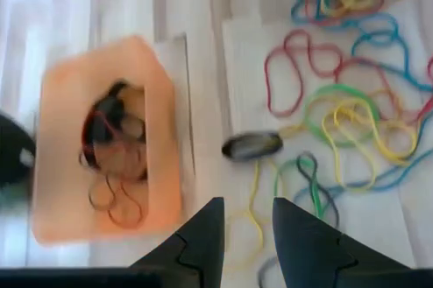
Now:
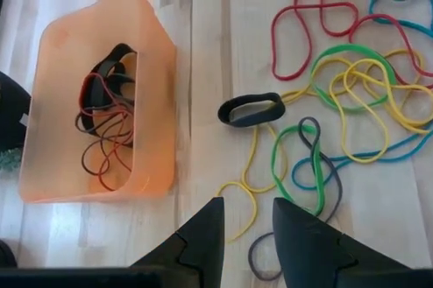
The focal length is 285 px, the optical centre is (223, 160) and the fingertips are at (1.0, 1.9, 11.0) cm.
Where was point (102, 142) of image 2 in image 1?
[108, 177]
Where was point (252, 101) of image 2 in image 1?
[253, 136]
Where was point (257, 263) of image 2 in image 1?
out of view
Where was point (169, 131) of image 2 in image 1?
[174, 164]
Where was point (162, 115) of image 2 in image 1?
[168, 152]
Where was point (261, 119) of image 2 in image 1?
[261, 153]
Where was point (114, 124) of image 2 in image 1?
[117, 160]
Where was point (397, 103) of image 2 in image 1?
[381, 138]
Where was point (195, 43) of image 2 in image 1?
[191, 79]
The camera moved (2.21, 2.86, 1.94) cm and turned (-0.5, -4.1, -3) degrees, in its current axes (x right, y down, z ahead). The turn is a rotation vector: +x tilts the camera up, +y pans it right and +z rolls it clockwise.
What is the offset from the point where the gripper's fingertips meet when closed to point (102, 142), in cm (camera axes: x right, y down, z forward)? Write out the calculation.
In image 1: (108, 177)
Lens distortion: small
Without the rotation = (108, 177) rotated by (0.5, 4.1, 3) degrees = (130, 169)
Parallax in x = 130 - 102 = 28 px
Pixels from centre = 130 - 223 = -93 px
Depth = (focal length · move right - pixels from centre · move ahead) / parallax = (285 · 2.21 - (-93) · 1.94) / 28 = (629.85 - (-180.42)) / 28 = 810.27 / 28 = 28.9 cm
Right of the camera = (x - centre x) · depth / focal length = (102 - 223) · 28.9 / 285 = -12.3 cm
Down from the camera = (y - centre y) · depth / focal length = (142 - 160) · 28.9 / 285 = -1.8 cm
From the fingertips = (right, down, depth) - fingertips = (-12.3, -1.8, 28.9) - (1.0, 1.9, 11.0) = (-13.3, -3.7, 17.9) cm
Would the fingertips close on that exact spot? no
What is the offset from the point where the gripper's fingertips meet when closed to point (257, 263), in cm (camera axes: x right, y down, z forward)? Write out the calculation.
In image 1: out of view, so can't triangulate
Estimated depth ≈ 22.1 cm
Right of the camera = (x - centre x) · depth / focal length = (257 - 223) · 22.1 / 285 = 2.6 cm
Down from the camera = (y - centre y) · depth / focal length = (263 - 160) · 22.1 / 285 = 8.0 cm
From the fingertips = (right, down, depth) - fingertips = (2.6, 8.0, 22.1) - (1.0, 1.9, 11.0) = (1.6, 6.1, 11.1) cm
Would the fingertips close on that exact spot? no
